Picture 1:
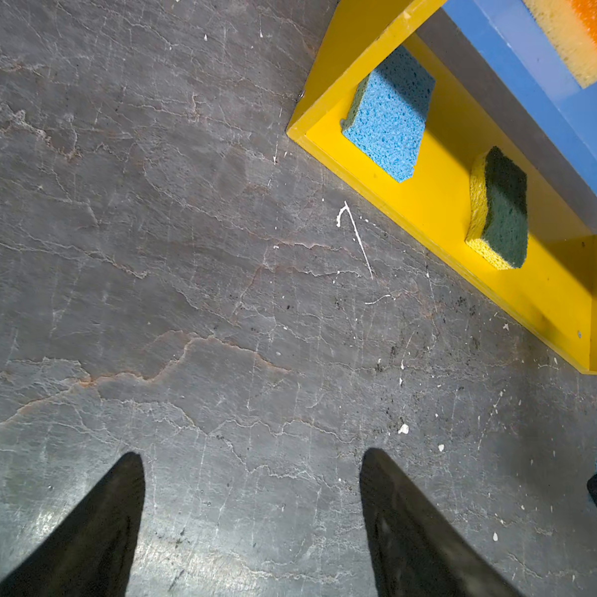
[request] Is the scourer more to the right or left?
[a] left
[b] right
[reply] b
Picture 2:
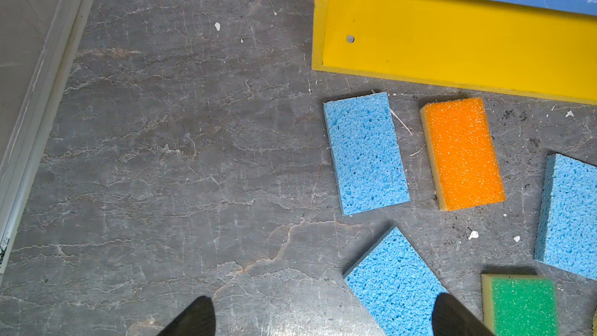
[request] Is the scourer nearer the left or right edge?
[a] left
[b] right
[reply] b
